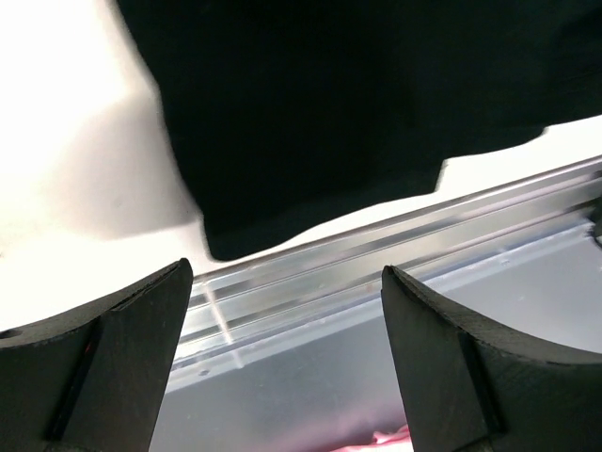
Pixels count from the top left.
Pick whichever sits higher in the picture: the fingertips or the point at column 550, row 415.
the fingertips
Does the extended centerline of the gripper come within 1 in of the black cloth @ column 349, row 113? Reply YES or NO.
NO
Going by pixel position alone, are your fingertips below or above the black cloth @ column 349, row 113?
below
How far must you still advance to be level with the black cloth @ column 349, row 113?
5.5 cm
